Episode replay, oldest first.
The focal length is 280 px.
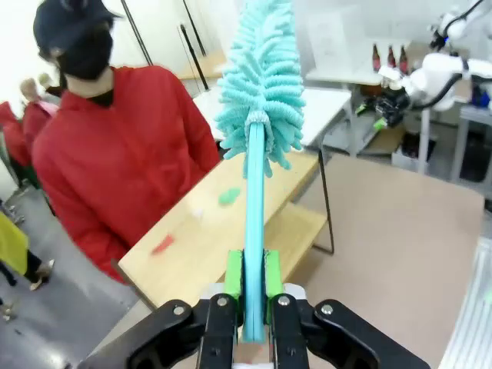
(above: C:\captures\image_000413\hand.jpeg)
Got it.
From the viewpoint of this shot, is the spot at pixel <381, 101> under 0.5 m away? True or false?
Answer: False
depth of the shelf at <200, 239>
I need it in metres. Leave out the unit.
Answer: 0.463
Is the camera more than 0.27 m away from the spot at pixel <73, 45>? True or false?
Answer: True
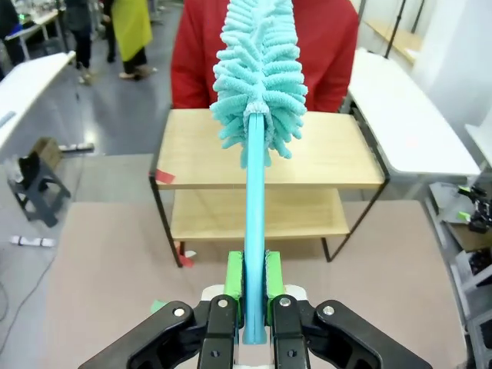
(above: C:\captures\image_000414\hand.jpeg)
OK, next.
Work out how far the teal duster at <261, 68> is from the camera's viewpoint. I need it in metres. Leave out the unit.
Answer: 0.165
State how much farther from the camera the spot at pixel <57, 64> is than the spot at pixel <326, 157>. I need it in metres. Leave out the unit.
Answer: 0.919
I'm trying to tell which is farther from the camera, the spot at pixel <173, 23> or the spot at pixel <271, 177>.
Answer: spot at pixel <173, 23>
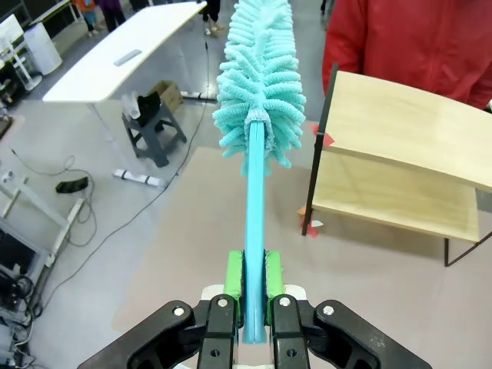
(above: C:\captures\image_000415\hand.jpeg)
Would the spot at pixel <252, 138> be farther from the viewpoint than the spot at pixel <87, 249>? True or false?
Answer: False
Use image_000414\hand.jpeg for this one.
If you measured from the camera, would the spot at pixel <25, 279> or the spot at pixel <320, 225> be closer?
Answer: spot at pixel <320, 225>
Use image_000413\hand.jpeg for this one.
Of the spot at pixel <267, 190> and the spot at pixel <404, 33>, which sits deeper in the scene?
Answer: spot at pixel <404, 33>
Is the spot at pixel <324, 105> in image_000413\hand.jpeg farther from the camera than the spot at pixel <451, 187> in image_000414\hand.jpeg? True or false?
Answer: False
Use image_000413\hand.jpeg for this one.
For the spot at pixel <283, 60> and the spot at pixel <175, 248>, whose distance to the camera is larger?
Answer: spot at pixel <175, 248>
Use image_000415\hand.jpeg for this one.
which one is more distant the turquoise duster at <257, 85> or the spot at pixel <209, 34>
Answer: spot at pixel <209, 34>
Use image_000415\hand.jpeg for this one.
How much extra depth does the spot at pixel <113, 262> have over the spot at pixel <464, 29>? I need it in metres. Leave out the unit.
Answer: 1.201
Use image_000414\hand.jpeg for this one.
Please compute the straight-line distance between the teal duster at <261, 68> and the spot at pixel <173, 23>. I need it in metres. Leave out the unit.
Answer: 5.111
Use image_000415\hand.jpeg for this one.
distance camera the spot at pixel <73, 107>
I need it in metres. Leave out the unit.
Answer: 2.671
